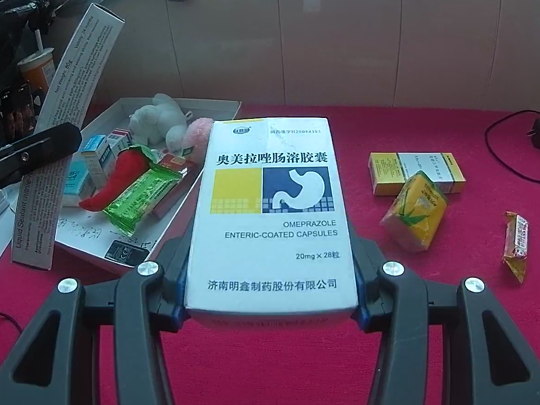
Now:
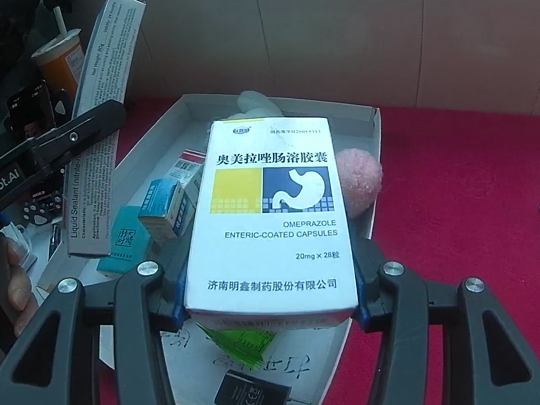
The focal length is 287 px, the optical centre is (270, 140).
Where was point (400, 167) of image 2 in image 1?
hidden
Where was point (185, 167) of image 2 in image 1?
[113, 137]
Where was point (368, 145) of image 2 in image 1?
hidden
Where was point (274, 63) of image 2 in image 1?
[182, 76]
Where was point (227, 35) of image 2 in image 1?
[152, 57]
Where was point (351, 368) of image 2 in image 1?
hidden
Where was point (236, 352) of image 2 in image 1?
[121, 226]
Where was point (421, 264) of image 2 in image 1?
hidden
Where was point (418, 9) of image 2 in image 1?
[276, 32]
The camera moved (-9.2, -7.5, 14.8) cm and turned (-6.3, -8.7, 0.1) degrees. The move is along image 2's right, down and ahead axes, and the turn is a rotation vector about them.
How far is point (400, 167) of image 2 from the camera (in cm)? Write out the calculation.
Match in image 1: hidden, so can't triangulate
Estimated depth ~ 27.7 cm
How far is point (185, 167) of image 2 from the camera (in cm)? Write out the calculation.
Match in image 1: (113, 137)
Lens distortion: too large to triangulate
Estimated depth ~ 27.1 cm
